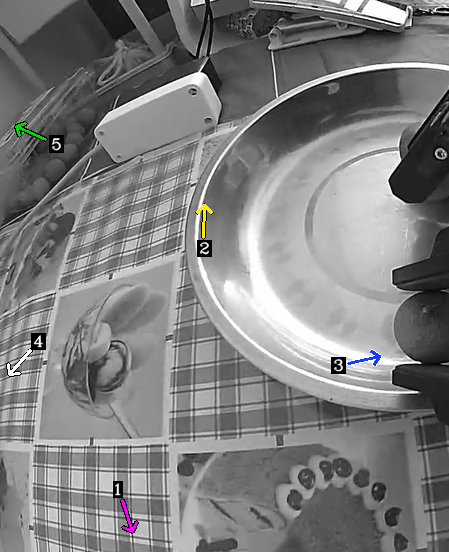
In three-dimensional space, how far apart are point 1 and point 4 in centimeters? about 18.6 centimeters
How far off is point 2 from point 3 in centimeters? about 12.8 centimeters
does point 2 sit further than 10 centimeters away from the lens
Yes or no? yes
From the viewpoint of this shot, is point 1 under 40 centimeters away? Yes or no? yes
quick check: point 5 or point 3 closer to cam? point 3
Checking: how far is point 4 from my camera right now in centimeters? about 28.7 centimeters
